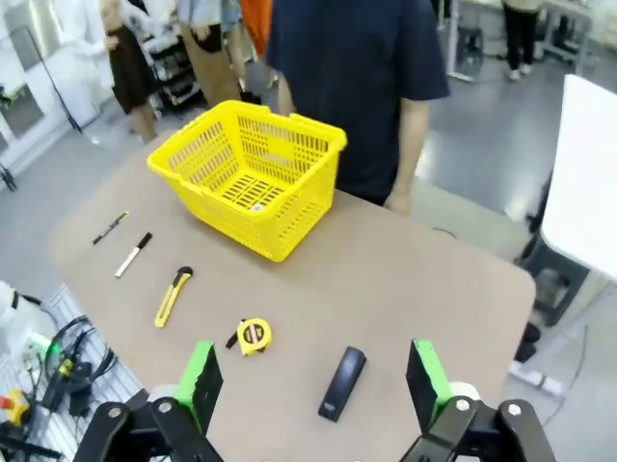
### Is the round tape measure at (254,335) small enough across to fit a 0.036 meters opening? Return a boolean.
false

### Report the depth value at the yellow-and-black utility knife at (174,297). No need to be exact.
approx. 0.67 meters

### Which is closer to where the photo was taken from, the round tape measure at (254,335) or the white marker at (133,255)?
the round tape measure

